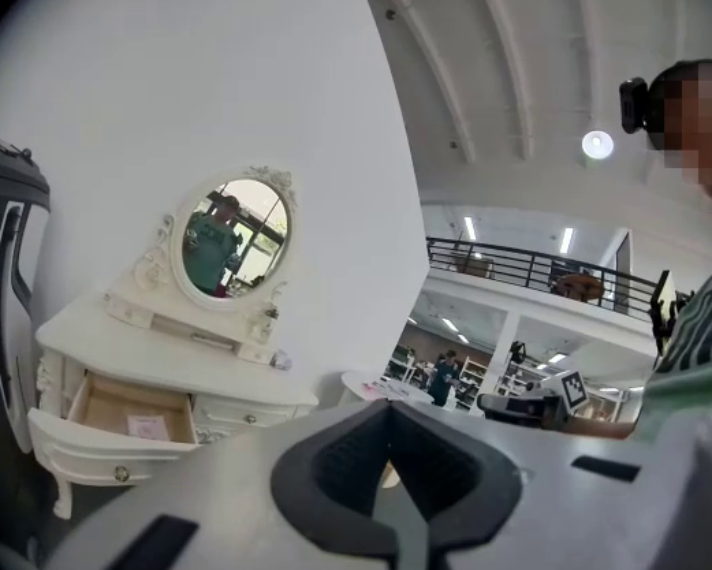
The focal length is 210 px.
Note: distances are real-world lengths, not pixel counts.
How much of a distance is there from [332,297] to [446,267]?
11.474ft

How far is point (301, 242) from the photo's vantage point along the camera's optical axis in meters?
1.12

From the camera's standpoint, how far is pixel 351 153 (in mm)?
1203

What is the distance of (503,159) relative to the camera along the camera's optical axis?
3709mm

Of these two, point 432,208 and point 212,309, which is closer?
point 212,309

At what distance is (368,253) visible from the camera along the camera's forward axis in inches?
59.38

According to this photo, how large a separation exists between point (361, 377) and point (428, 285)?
298.3cm

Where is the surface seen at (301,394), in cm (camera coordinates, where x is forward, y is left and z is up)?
(84.9, 25.5, -48.3)

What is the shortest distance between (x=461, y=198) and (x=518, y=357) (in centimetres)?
406.5

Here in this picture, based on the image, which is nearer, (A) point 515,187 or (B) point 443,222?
(A) point 515,187

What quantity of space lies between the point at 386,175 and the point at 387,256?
0.63m

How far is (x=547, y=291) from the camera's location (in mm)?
2827

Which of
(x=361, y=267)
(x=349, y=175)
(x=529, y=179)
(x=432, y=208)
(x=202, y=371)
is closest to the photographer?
(x=202, y=371)

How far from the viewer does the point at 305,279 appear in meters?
1.19

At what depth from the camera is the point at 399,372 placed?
246.61 inches

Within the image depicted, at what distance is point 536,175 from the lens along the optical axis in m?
3.42

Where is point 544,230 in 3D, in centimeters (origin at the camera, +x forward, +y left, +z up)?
(389.2, -471.1, 150.1)

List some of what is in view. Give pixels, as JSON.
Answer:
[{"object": "open drawer", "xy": [129, 414]}]
